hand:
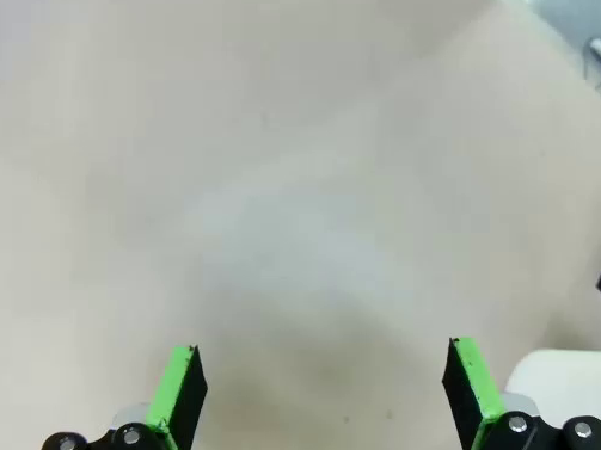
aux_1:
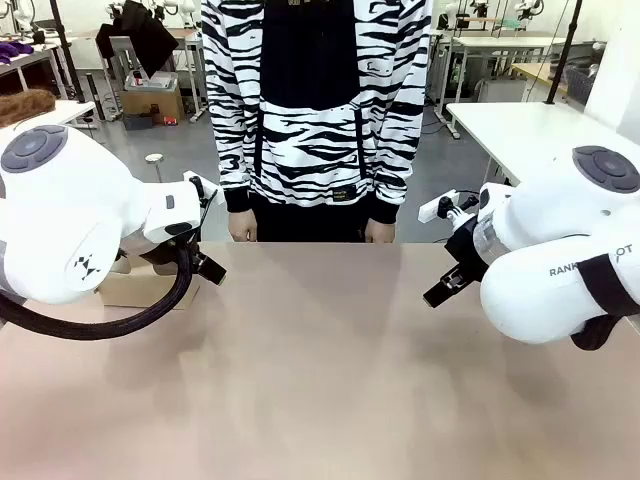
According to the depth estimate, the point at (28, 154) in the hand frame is 24cm from the camera.
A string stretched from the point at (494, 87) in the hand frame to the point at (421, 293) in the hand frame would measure 16cm.
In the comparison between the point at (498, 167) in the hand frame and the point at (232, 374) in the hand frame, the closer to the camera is the point at (232, 374) in the hand frame.
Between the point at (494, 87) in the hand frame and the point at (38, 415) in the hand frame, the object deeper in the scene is the point at (494, 87) in the hand frame.
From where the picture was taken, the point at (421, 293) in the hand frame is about 26cm away.
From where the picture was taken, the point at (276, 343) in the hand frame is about 24cm away.
